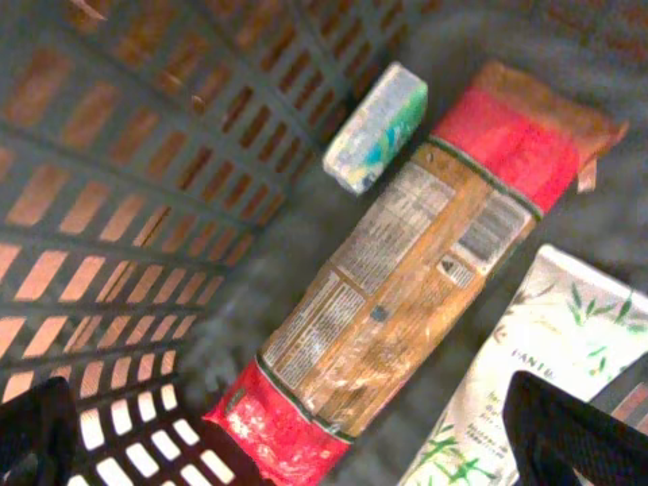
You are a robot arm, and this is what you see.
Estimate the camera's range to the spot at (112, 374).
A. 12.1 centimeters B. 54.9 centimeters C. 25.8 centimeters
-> C
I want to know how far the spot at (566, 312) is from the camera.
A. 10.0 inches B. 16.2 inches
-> A
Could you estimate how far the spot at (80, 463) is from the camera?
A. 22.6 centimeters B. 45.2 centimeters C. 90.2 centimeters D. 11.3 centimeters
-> A
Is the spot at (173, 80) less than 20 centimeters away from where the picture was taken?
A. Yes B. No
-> A
